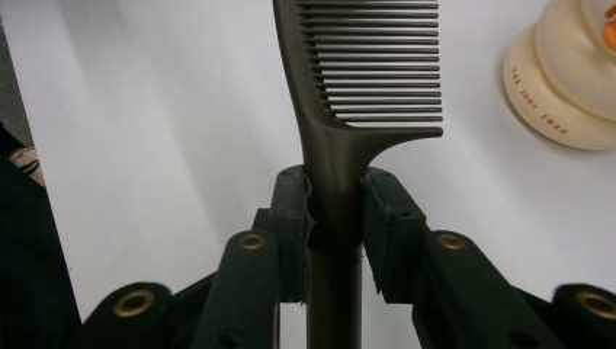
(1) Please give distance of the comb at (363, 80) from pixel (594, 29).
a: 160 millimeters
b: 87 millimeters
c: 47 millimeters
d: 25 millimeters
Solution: a: 160 millimeters
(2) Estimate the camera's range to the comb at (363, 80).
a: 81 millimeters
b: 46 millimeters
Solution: a: 81 millimeters
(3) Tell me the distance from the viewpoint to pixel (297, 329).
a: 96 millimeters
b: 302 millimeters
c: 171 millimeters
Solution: c: 171 millimeters
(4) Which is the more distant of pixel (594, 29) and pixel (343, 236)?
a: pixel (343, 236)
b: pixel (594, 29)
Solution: b: pixel (594, 29)
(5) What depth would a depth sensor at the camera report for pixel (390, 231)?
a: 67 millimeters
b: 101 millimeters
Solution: a: 67 millimeters
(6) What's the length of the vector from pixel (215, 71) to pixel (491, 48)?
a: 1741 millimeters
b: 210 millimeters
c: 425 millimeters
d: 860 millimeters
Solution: b: 210 millimeters
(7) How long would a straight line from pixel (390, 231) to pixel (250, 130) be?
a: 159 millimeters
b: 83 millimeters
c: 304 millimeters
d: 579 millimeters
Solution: a: 159 millimeters
